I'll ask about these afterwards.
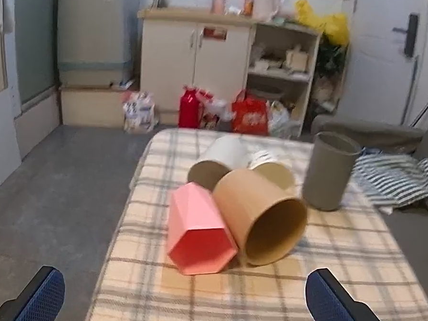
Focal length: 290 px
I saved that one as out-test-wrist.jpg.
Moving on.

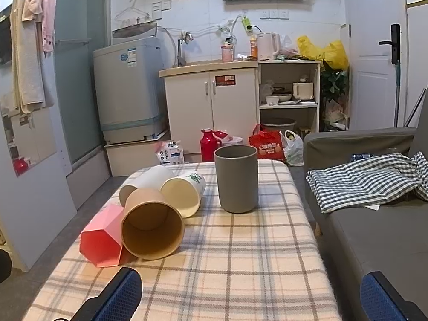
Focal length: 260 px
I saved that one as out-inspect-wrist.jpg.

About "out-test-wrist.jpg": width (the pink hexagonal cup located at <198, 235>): 6.2 cm.
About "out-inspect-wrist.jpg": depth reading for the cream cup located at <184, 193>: 43.4 cm.
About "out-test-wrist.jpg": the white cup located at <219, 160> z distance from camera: 37.7 cm.
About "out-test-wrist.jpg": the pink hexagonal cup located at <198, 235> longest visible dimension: 10.5 cm.
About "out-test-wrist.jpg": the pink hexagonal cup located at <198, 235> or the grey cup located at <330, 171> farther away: The grey cup.
